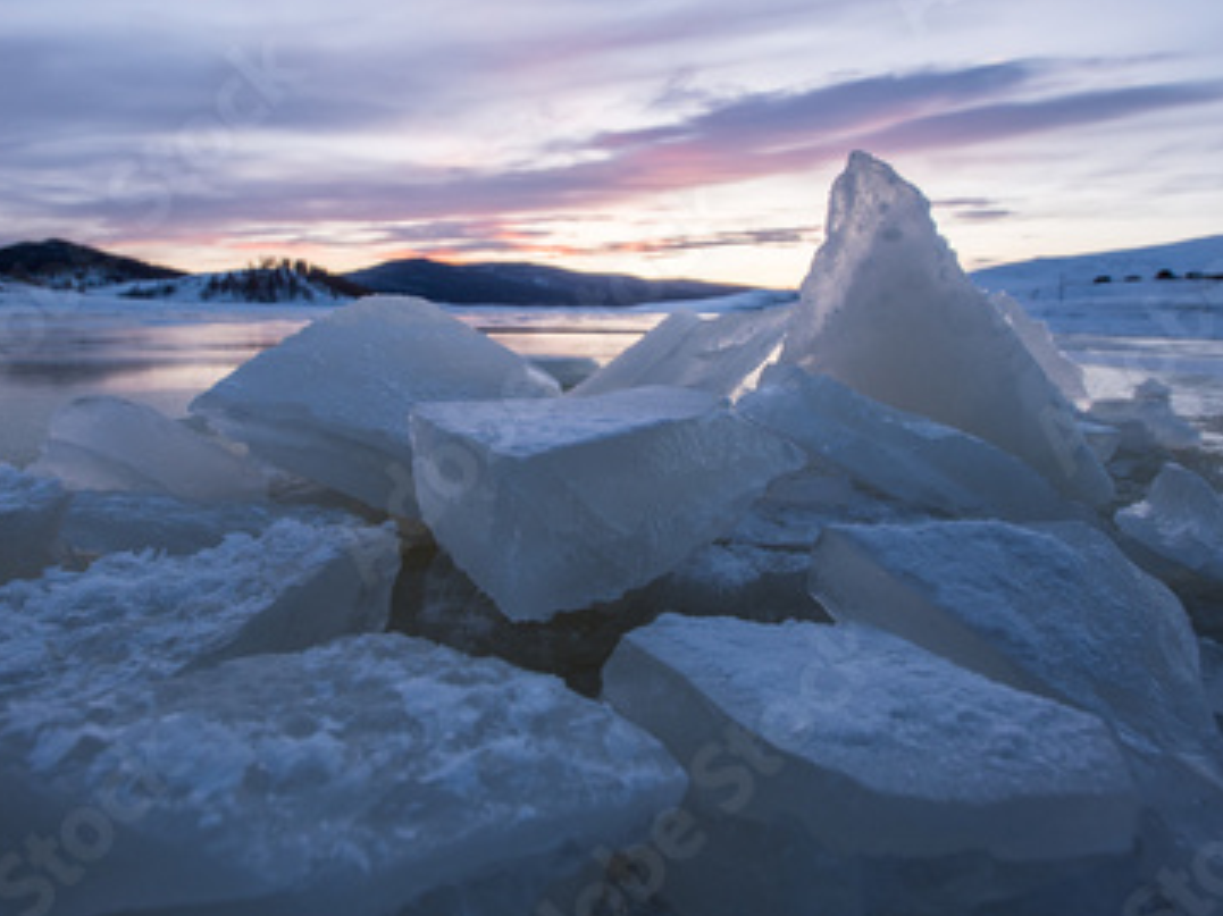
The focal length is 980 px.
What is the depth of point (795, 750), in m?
0.692
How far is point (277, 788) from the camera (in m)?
0.650
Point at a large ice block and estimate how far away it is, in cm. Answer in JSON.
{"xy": [134, 621], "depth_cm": 90.3}
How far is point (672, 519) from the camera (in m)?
1.114
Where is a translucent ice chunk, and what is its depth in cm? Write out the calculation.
Position in the image: (873, 740)
Endpoints: (608, 665), (1132, 815)
Size in the image = sqrt((1132 - 608)**2 + (815 - 665)**2) = 545 px
Physical size ~ 39.4 cm
Depth = focal length * physical size / size in the image = 980 * 39.4 / 545 = 70.8 cm
